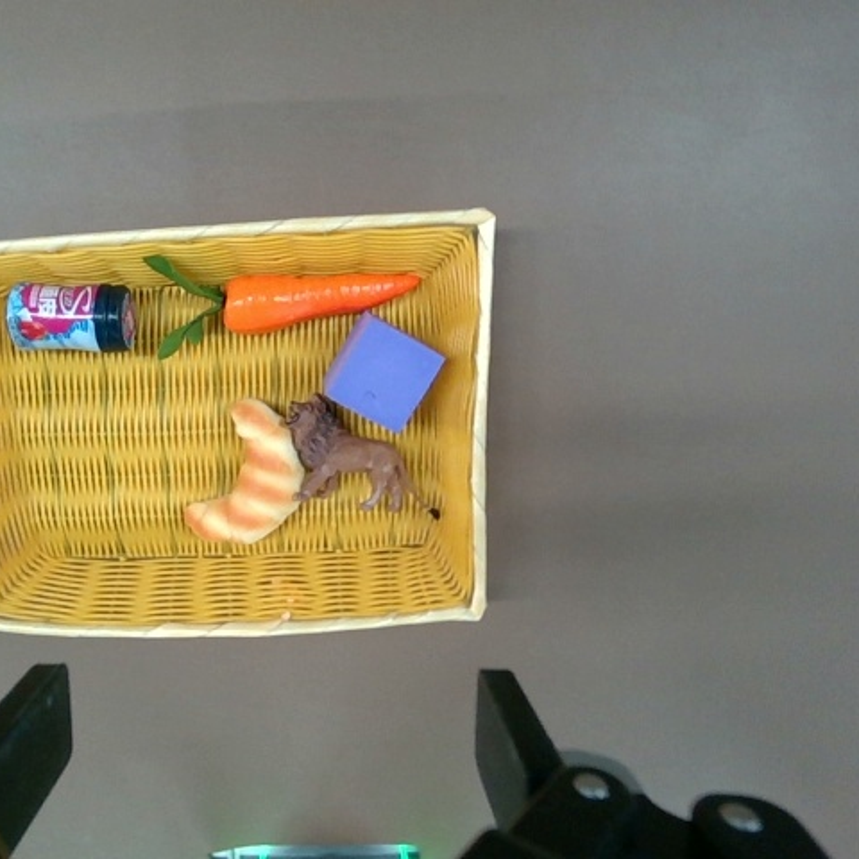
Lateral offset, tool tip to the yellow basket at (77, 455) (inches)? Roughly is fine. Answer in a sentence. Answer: Taken left-right from the claw, the yellow basket is located 7 inches left.
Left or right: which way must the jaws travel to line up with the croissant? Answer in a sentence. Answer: For alignment with the croissant, the direction of travel is left.
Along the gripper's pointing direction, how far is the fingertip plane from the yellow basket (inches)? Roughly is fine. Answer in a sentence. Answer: Only counting the approach direction, the yellow basket is forward of the fingertip plane by 15 inches.
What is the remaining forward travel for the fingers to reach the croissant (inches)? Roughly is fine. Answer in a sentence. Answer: Counting only the direction the gripper points, the croissant is ahead of the jaw tips by 14 inches.
